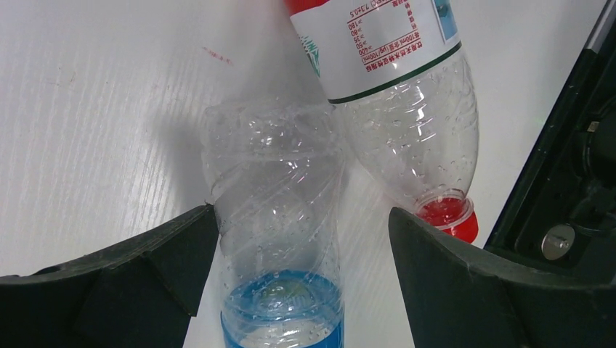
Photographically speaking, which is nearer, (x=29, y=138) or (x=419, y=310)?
(x=419, y=310)

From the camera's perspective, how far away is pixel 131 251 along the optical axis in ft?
0.288

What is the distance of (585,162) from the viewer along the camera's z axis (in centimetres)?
21.1

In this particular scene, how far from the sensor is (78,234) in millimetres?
163

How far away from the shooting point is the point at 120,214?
165 millimetres

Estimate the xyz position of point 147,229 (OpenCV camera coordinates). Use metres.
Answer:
(-0.089, 0.028, 0.170)

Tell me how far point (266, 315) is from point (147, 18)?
15.0cm

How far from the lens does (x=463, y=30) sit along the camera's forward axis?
183mm

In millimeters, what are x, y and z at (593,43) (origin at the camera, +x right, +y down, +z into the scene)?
(186, -89, 207)

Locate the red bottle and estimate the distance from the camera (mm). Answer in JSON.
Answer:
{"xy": [392, 87], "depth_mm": 120}

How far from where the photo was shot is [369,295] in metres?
0.216

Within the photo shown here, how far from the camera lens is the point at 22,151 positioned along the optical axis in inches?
5.80

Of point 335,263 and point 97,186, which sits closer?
point 97,186

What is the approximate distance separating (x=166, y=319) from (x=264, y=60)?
125mm

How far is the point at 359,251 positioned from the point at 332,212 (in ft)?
0.129

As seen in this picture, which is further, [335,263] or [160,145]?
[335,263]

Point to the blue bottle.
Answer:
(280, 239)

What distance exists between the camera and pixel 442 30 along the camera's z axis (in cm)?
11.6

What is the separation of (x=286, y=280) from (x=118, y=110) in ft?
0.393
